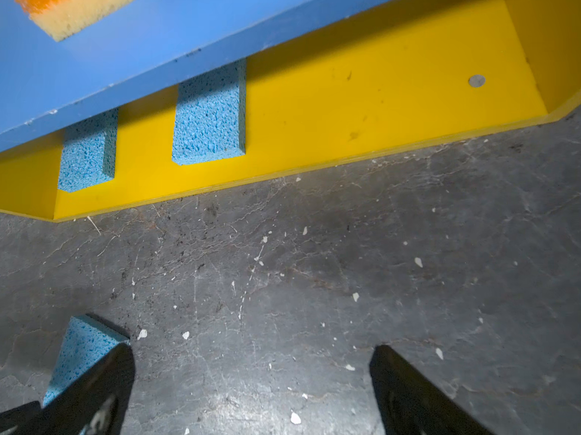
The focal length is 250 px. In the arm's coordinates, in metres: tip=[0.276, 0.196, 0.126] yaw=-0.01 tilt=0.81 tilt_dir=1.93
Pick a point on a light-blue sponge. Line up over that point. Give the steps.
Light-blue sponge: at (89, 341)
Spot straight below the gripper: (309, 321)
Gap right in the image ≈ -0.219 m
Gap up in the image ≈ -0.026 m
Image right, in the arm's axes = (cos(yaw), sin(yaw)) = (cos(-0.01), sin(-0.01)) = (1.000, -0.010)
Image up, in the arm's axes = (-sin(yaw), cos(yaw)) = (0.010, 1.000)
Move = gap right × image right + gap up × image up = -0.219 × (1.000, -0.010) + (-0.026) × (0.010, 1.000) = (-0.219, -0.024) m
New position = tip + move = (0.276, 0.196) + (-0.219, -0.024) = (0.057, 0.172) m
Length of the move = √((-0.219)² + (-0.024)²) = 0.220 m
Already lined up (within 0.02 m)? 0.220 ≥ 0.02, so no
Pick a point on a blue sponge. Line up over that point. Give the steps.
Blue sponge: at (208, 136)
Spot straight below the gripper: (309, 321)
Gap right in the image ≈ -0.083 m
Gap up in the image ≈ 0.155 m
Image right, in the arm's axes = (cos(yaw), sin(yaw)) = (cos(-0.01), sin(-0.01)) = (1.000, -0.010)
Image up, in the arm's axes = (-sin(yaw), cos(yaw)) = (0.010, 1.000)
Move = gap right × image right + gap up × image up = -0.083 × (1.000, -0.010) + 0.155 × (0.010, 1.000) = (-0.081, 0.156) m
New position = tip + move = (0.276, 0.196) + (-0.081, 0.156) = (0.195, 0.352) m
Length of the move = √((-0.081)² + 0.156²) = 0.176 m
Already lined up (within 0.02 m)? 0.176 ≥ 0.02, so no
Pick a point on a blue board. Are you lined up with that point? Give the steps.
Blue board: at (43, 84)
Spot straight below the gripper: (309, 321)
Gap right in the image ≈ -0.120 m
Gap up in the image ≈ 0.128 m
Image right, in the arm's axes = (cos(yaw), sin(yaw)) = (cos(-0.01), sin(-0.01)) = (1.000, -0.010)
Image up, in the arm's axes = (-sin(yaw), cos(yaw)) = (0.010, 1.000)
Move = gap right × image right + gap up × image up = -0.120 × (1.000, -0.010) + 0.128 × (0.010, 1.000) = (-0.119, 0.129) m
New position = tip + move = (0.276, 0.196) + (-0.119, 0.129) = (0.157, 0.325) m
Length of the move = √((-0.119)² + 0.129²) = 0.176 m
Lined up (within 0.02 m)? 0.176 ≥ 0.02, so no
